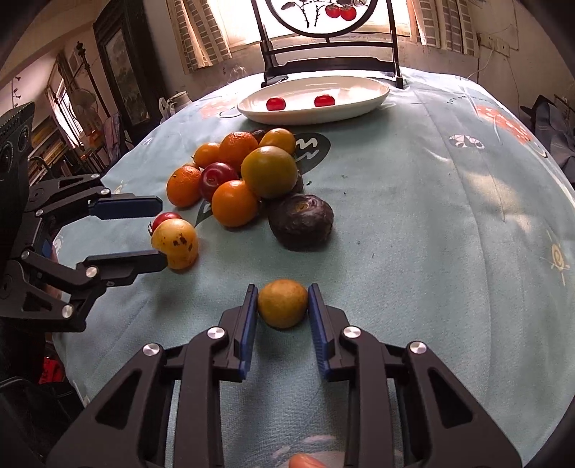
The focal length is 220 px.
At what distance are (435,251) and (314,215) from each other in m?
0.085

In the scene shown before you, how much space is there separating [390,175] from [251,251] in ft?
0.442

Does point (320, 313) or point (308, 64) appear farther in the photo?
point (308, 64)

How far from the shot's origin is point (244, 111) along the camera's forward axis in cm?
27.8

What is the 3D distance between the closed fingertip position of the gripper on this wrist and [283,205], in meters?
0.062

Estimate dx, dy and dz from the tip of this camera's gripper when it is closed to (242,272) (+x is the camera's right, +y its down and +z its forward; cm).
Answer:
(-3.0, -1.1, 2.0)

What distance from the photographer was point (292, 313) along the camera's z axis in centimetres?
10.6

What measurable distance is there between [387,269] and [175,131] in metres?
0.470

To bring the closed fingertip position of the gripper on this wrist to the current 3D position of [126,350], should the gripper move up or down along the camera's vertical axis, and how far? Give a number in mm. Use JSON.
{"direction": "down", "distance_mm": 51}

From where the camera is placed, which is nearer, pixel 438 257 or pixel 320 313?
pixel 320 313

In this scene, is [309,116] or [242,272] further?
[309,116]

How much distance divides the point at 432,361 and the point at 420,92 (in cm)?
46.8

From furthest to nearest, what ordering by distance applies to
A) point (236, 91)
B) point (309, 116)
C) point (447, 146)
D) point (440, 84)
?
1. point (236, 91)
2. point (440, 84)
3. point (309, 116)
4. point (447, 146)

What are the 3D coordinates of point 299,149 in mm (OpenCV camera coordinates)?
(17, -97, 240)

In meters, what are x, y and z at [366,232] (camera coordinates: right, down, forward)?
(0.056, -0.002, 0.145)

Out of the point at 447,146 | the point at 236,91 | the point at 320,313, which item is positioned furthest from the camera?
the point at 236,91

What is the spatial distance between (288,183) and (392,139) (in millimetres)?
155

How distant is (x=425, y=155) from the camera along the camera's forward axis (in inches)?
7.22

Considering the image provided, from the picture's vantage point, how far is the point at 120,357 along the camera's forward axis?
0.114m

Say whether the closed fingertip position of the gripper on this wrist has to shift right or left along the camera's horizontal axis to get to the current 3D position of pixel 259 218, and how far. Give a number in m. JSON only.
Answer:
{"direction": "left", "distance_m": 0.022}

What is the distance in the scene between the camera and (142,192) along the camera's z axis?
0.270 metres

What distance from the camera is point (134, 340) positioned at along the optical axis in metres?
0.125

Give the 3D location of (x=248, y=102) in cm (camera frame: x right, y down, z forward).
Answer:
(-6.6, -24.4, 35.0)

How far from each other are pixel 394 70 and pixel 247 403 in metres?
0.644

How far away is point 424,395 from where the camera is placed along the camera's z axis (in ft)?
0.137

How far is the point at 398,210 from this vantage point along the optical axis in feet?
0.489

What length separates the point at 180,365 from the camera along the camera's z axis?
6.3 cm
